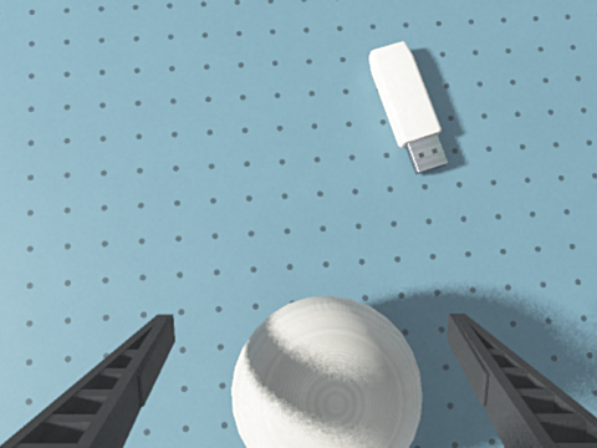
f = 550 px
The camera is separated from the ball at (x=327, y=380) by 14.0 centimetres.
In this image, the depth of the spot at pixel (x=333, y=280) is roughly 20.1 centimetres.
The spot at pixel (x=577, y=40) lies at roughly 22.0 centimetres from the camera.
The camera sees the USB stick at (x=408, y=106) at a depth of 20.4 centimetres.
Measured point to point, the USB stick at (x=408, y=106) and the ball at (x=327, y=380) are 11.1 centimetres apart.
